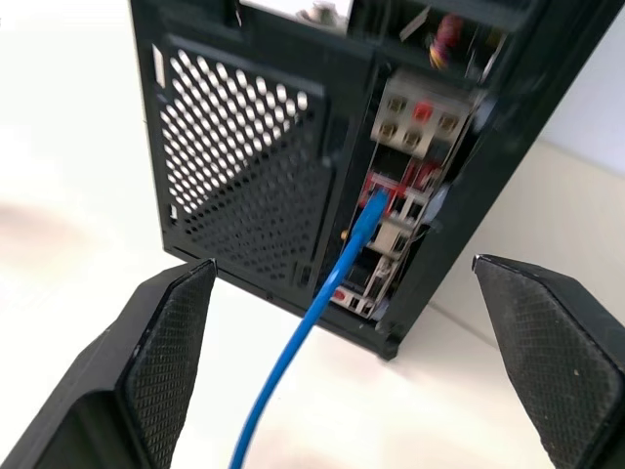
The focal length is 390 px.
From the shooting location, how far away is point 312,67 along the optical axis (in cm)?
16.6

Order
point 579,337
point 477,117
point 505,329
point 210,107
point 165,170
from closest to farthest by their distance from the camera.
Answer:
point 579,337, point 505,329, point 477,117, point 210,107, point 165,170

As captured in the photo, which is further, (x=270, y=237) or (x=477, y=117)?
(x=270, y=237)

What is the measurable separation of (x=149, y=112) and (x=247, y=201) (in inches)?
2.90

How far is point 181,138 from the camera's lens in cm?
22.0

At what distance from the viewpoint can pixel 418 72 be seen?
0.15 m

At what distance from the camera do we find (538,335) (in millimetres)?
75

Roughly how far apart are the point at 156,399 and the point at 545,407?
0.07 meters

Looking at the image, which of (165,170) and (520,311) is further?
(165,170)

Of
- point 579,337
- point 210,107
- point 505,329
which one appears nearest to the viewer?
point 579,337

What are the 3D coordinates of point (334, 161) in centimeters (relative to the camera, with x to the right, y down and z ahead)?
(1.3, -3.6, 19.2)

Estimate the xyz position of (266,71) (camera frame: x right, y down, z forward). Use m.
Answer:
(-0.019, -0.074, 0.175)

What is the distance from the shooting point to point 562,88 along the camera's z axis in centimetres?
13.3

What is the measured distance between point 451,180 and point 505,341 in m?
0.10

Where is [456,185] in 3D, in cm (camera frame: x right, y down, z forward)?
(6.7, -2.2, 17.3)

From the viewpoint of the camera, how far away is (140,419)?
61 millimetres

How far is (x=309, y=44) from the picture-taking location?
0.16 metres

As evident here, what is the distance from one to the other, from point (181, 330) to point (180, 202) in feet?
0.64

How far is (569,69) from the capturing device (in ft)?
0.42

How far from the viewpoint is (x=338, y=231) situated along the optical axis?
0.22 m

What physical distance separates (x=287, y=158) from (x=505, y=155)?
0.334 feet

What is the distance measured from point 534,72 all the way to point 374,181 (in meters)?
0.08
